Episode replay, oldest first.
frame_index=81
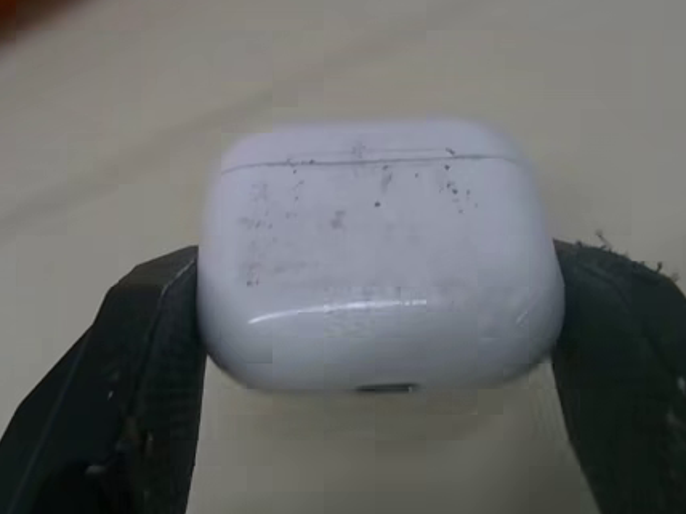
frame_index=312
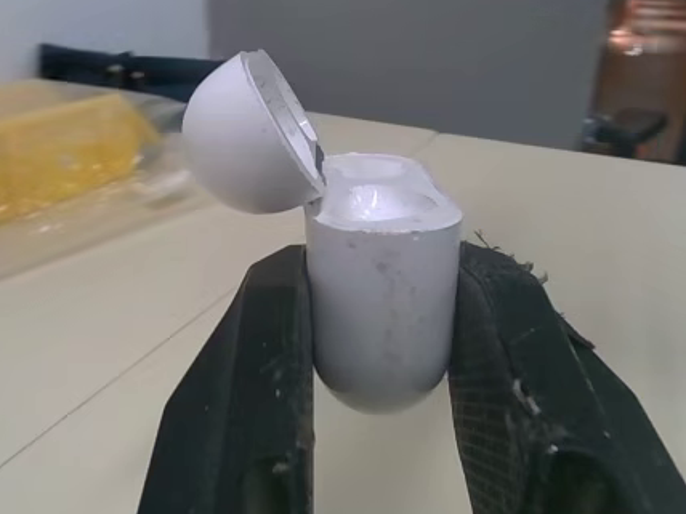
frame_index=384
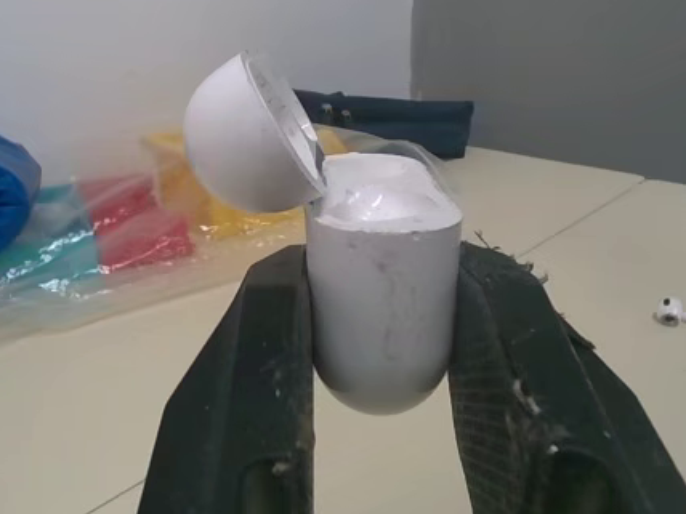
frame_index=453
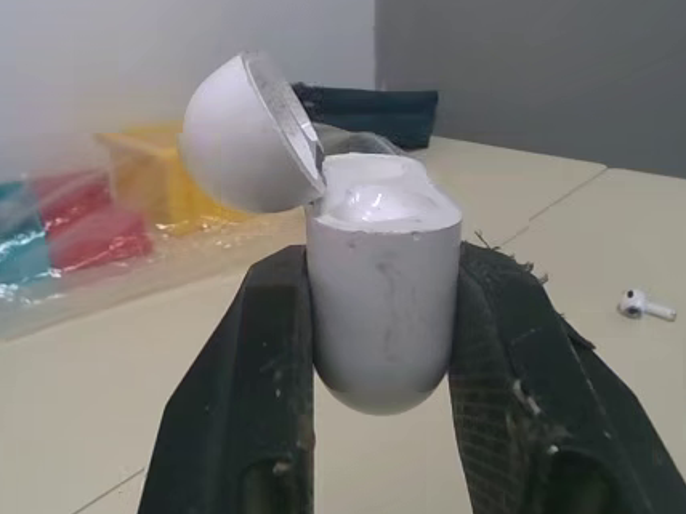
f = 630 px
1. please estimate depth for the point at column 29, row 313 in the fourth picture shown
39.6 cm
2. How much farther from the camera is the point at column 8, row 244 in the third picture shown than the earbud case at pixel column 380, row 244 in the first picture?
35.5 cm
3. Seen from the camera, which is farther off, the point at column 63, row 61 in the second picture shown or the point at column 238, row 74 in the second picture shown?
the point at column 63, row 61 in the second picture shown
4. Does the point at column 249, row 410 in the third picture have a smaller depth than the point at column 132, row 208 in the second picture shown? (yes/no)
yes
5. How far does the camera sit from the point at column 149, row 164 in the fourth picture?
52.2 cm
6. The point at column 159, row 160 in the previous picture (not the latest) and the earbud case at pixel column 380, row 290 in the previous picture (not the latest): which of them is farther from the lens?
the point at column 159, row 160 in the previous picture (not the latest)
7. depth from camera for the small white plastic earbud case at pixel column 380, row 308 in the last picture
7.8 cm
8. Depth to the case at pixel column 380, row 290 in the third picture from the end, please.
7.7 cm
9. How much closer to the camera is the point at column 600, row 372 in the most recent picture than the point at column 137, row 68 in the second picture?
55.1 cm
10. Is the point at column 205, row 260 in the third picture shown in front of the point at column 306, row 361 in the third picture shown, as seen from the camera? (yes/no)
no
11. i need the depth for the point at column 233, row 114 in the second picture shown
7.6 cm
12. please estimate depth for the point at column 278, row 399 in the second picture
6.4 cm
